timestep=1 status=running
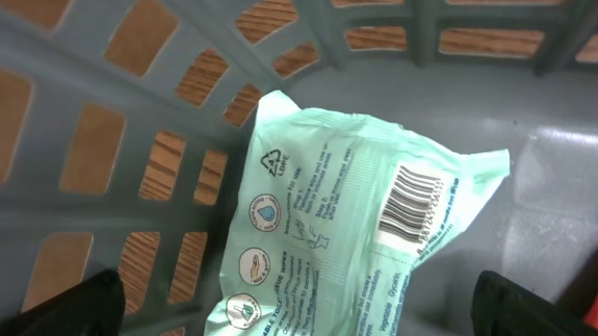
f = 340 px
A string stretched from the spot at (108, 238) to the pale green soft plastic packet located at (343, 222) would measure 6.6 cm.
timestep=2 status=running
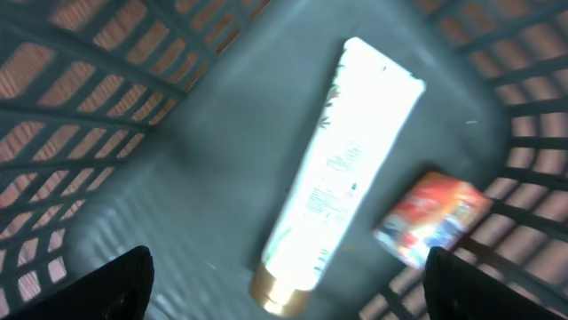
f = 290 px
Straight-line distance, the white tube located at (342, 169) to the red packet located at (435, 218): 7.4 cm.
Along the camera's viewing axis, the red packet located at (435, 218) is 20.3 cm out.
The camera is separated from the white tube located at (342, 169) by 20.6 cm.
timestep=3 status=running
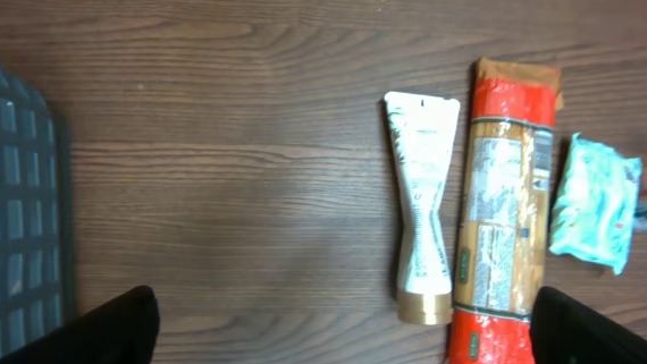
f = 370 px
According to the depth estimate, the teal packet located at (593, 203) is 35.2 cm from the camera.
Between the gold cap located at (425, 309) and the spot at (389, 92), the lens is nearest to the gold cap located at (425, 309).
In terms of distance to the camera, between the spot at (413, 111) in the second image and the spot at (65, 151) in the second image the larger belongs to the spot at (413, 111) in the second image.
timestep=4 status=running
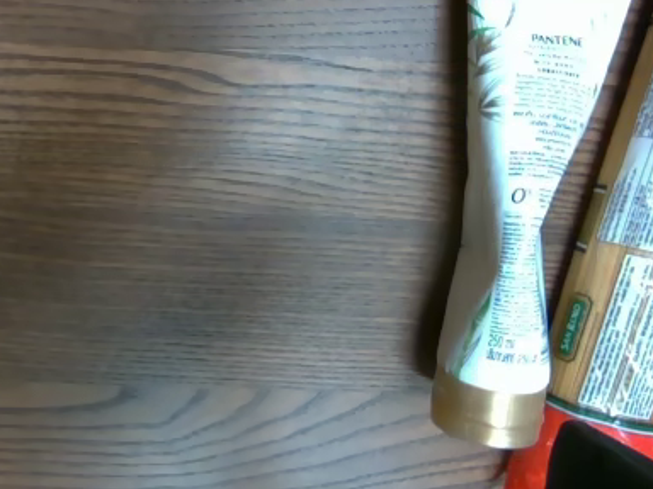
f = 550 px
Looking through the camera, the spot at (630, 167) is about 26.7 cm away.
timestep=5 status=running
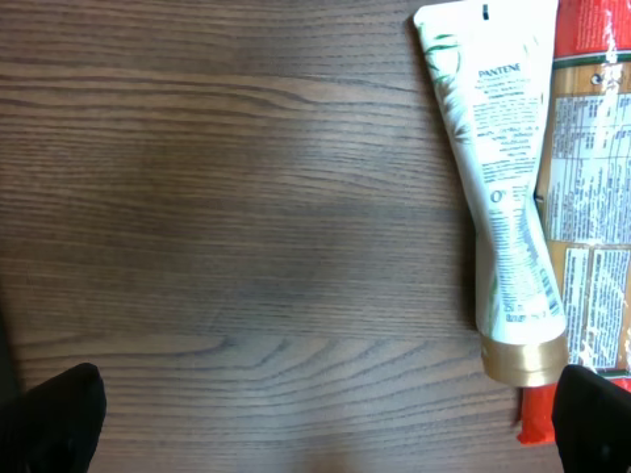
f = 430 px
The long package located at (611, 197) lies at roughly 23.9 cm from the camera.
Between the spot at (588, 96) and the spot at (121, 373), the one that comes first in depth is the spot at (588, 96).
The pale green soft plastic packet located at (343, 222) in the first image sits 10.1 cm from the camera.
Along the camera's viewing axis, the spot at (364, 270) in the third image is 36.0 cm out.
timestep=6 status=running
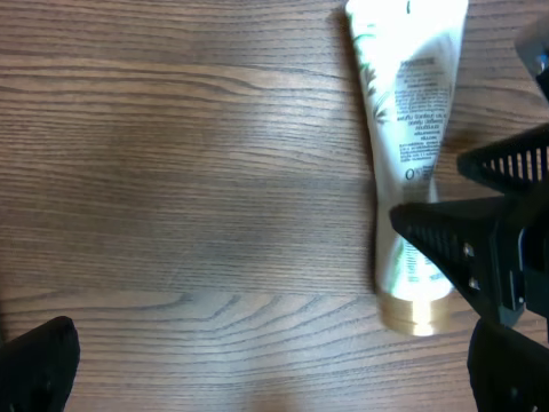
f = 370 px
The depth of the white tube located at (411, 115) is 23.0 cm.
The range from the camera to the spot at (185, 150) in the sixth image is 25.3 cm.
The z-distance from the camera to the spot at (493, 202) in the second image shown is 22.6 cm.
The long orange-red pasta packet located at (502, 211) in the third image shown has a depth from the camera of 33.7 cm.
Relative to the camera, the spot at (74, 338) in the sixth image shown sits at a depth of 9.5 cm.
